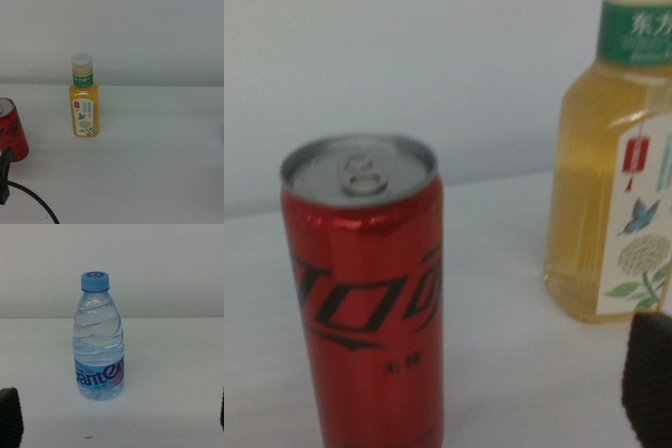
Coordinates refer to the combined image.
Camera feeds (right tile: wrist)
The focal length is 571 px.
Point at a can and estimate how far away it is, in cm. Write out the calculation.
Position in the image: (366, 315)
Edge pixels: (297, 297), (441, 293)
Apparent size = √((441 − 297)² + (297 − 293)²) = 144 px
Physical size ≈ 5.3 cm
Distance from the camera = focal length × physical size ÷ apparent size = 571 × 5.3 ÷ 144 = 21.0 cm
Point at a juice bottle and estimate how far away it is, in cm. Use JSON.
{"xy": [629, 165], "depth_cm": 27.5}
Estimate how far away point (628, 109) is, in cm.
26.6
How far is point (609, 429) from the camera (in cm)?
27.8
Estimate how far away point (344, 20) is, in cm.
43.6
